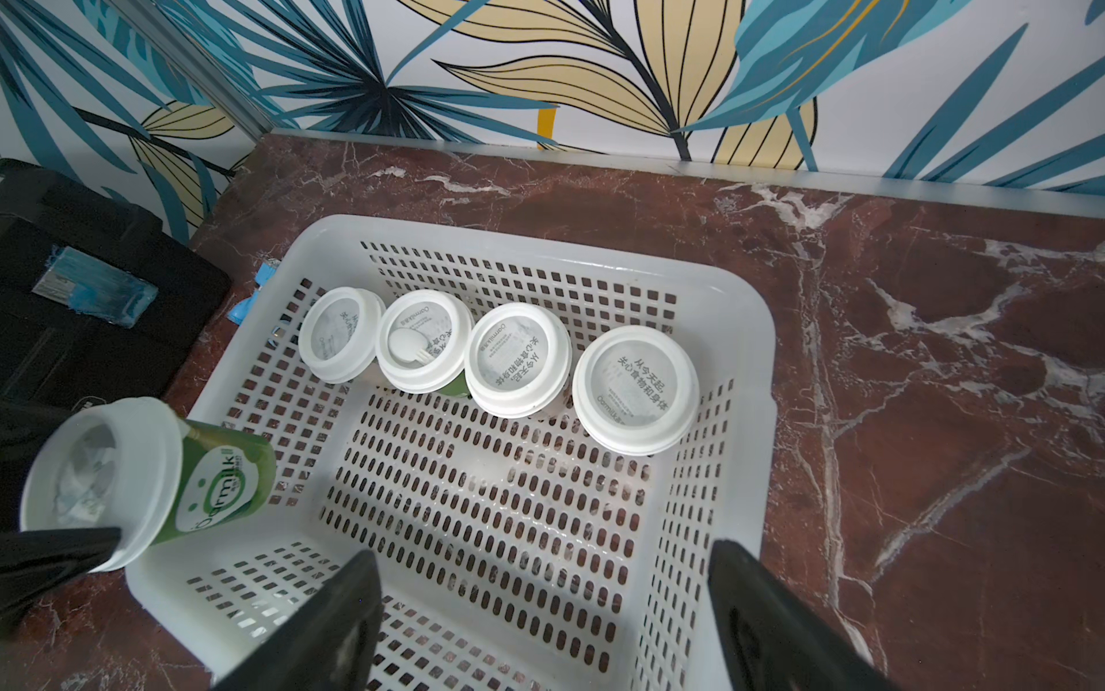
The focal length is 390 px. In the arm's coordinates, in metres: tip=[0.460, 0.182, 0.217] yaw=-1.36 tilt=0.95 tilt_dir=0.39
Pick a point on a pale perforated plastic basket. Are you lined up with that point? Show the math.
Pale perforated plastic basket: pixel (538, 543)
Spot straight below the gripper: (612, 552)
Gap right in the image ≈ -0.051 m
Gap up in the image ≈ 0.005 m
Image right, in the arm's axes = (cos(yaw), sin(yaw)) = (cos(-1.36), sin(-1.36)) = (0.209, -0.978)
Image up, in the arm's axes = (-sin(yaw), cos(yaw)) = (0.978, 0.209)
Move = gap right · image right + gap up · image up = -0.051 · (0.209, -0.978) + 0.005 · (0.978, 0.209) = (-0.006, 0.051) m
Target = tip + move = (0.460, 0.182) + (-0.006, 0.051) = (0.454, 0.233) m
Distance to move = √((-0.006)² + 0.051²) = 0.051 m
Lined up (within 0.02 m)? 0.051 ≥ 0.02, so no
